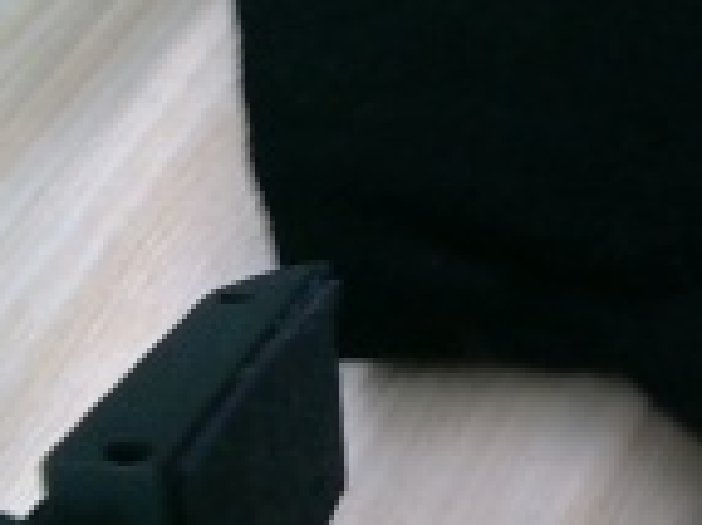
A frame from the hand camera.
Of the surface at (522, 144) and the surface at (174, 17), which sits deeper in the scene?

the surface at (174, 17)

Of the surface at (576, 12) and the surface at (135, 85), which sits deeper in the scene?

the surface at (135, 85)

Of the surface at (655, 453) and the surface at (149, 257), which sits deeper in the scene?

the surface at (149, 257)

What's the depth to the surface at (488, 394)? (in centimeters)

15.5 centimeters

